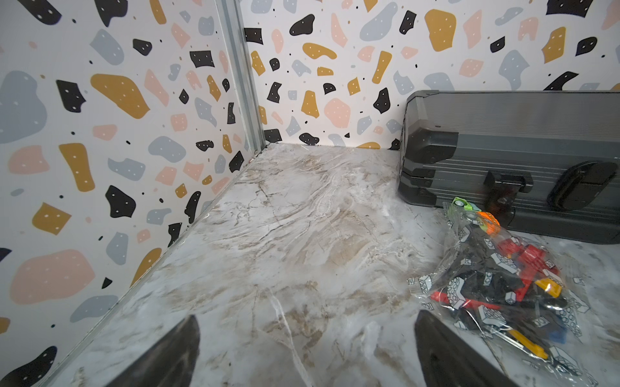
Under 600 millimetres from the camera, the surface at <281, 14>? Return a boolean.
True
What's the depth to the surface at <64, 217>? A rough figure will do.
230 millimetres
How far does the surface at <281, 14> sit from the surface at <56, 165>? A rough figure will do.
397 millimetres
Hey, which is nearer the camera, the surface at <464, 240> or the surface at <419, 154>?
The surface at <464, 240>
